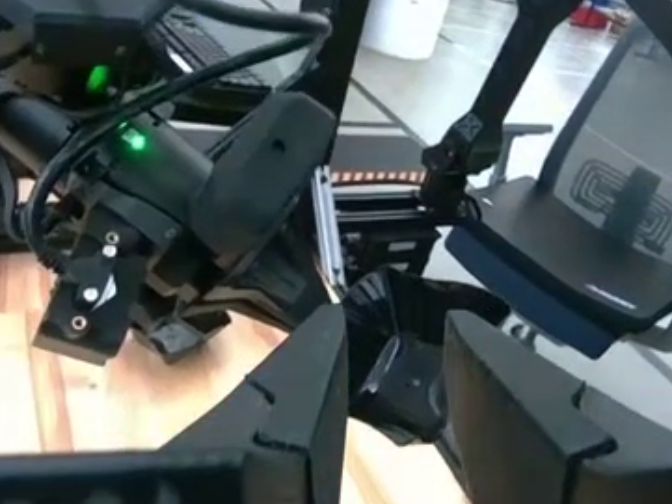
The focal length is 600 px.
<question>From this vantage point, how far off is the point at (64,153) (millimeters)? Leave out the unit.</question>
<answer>251</answer>
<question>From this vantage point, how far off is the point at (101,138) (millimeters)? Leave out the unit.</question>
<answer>252</answer>
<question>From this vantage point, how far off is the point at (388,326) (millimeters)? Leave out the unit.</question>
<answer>312</answer>
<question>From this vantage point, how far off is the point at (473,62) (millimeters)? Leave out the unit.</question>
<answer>4722</answer>
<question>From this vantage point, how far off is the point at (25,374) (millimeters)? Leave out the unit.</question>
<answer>539</answer>
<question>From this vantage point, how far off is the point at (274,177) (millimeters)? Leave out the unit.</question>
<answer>217</answer>
